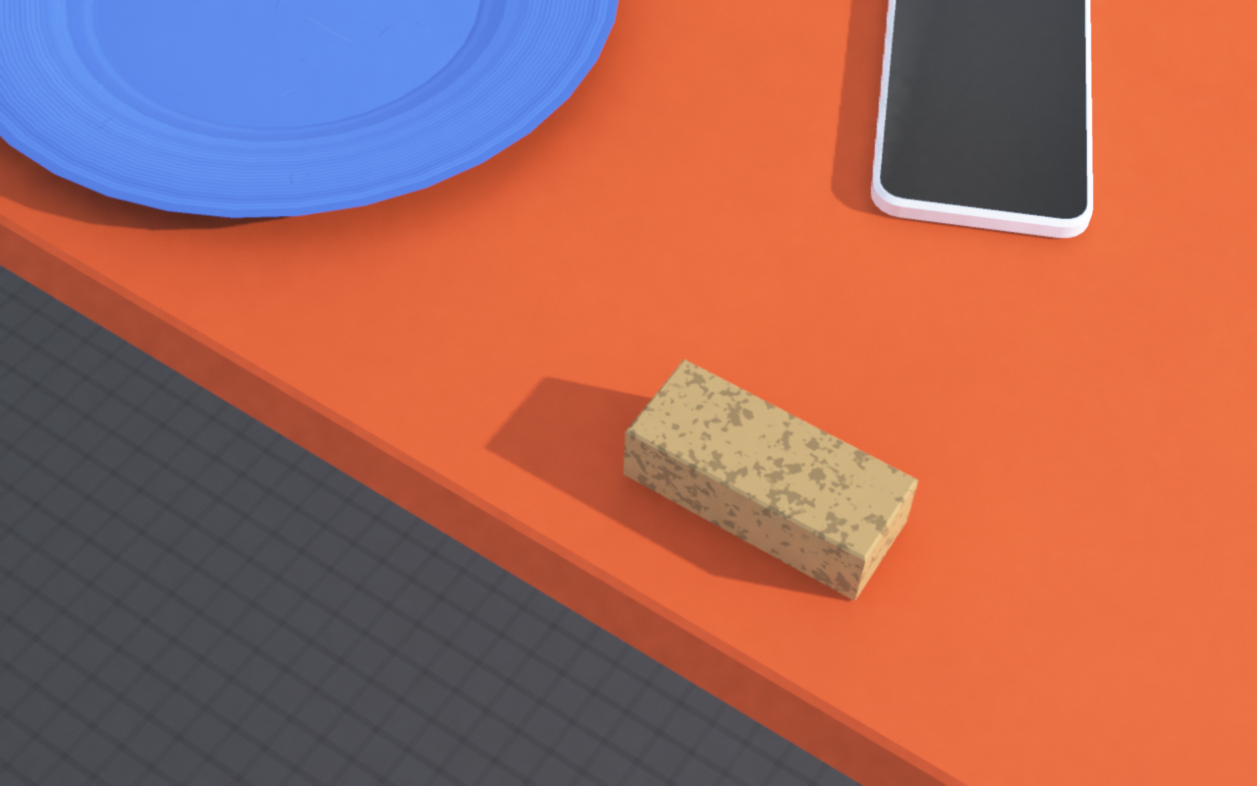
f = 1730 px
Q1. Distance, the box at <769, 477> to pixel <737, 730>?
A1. 101.9 cm

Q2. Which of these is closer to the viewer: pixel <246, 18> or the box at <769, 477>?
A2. the box at <769, 477>

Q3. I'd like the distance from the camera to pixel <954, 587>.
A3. 47.3 cm

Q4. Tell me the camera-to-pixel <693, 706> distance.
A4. 146.2 cm

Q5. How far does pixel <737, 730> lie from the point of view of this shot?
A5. 145.0 cm

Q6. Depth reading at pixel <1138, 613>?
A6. 46.9 cm

